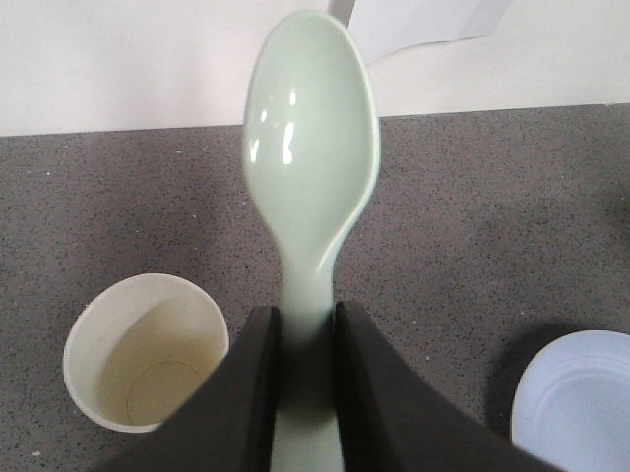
Quick one: depth of the spot at (299,139)? I need it in inches.
Around 5.1 inches.
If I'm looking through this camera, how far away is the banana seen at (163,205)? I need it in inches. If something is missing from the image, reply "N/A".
N/A
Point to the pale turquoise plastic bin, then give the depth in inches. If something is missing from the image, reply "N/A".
N/A
closer to camera: the spot at (382,241) or the mint spoon seen at (310,148)? If something is missing from the image, reply "N/A".
The mint spoon seen at (310,148).
